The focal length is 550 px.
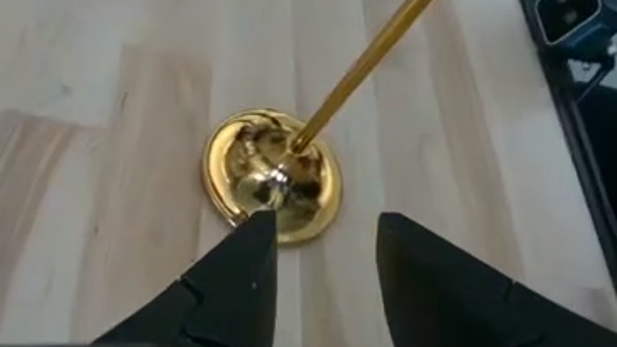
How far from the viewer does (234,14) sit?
13.11 inches

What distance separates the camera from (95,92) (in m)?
0.258

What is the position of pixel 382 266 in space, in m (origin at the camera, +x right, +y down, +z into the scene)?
(0.013, 0.017, 0.102)

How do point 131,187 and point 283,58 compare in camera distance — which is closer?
point 131,187

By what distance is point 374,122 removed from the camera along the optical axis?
1.146 ft

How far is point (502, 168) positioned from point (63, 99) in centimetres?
29.2

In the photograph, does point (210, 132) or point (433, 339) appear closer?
point (433, 339)

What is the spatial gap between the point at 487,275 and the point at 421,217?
0.834 feet

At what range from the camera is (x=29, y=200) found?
219 millimetres

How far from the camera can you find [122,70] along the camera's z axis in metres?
0.272

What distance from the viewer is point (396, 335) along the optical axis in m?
0.097

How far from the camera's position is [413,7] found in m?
0.163

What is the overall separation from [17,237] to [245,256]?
165 mm

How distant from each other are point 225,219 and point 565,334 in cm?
20.4

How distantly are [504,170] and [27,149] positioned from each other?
1.008 feet

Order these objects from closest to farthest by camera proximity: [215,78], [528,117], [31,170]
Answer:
1. [31,170]
2. [215,78]
3. [528,117]

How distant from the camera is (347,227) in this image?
0.977 ft

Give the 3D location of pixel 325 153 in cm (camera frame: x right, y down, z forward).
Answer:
(0.9, -1.1, 29.6)

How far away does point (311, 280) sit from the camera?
0.886 ft

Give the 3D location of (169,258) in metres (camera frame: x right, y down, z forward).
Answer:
(-0.061, 0.037, 0.239)

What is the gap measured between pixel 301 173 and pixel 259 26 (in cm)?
11.6

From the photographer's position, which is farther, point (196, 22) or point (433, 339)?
point (196, 22)

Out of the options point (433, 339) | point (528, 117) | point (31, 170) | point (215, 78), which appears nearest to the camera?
point (433, 339)
